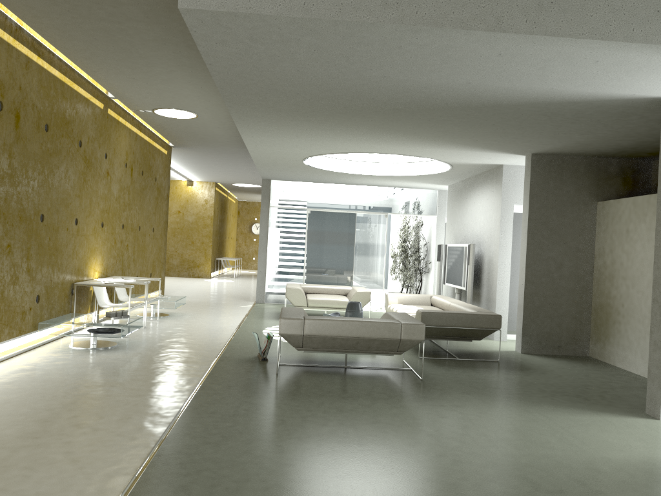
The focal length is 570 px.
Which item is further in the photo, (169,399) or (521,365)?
(521,365)

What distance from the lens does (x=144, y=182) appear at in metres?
10.5

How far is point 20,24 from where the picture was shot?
222 inches

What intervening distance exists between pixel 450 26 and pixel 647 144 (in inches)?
171

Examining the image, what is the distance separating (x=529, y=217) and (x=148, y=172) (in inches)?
271

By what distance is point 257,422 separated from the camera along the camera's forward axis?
4163 millimetres

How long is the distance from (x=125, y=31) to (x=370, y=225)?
305 inches

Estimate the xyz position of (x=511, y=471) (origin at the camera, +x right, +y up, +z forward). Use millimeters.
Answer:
(1098, -1352, 3471)

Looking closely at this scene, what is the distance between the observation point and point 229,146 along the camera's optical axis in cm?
1203

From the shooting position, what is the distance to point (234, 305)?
11.8m

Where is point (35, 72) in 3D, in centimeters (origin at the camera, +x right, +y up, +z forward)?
(-310, 184, 600)

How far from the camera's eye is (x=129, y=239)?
9736 millimetres

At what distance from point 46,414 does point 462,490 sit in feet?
9.55

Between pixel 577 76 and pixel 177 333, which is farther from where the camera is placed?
pixel 177 333

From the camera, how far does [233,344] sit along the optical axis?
286 inches

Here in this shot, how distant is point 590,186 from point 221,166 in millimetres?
10031

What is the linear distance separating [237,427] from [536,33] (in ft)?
10.8

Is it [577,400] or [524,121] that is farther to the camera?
[524,121]

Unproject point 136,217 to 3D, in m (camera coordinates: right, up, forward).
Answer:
(-3.42, 0.53, 10.10)

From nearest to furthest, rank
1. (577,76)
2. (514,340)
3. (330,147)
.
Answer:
1. (577,76)
2. (330,147)
3. (514,340)

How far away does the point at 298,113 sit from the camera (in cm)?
612

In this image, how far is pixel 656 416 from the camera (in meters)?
4.83

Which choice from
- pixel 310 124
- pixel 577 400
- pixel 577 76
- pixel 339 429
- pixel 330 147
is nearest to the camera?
pixel 339 429
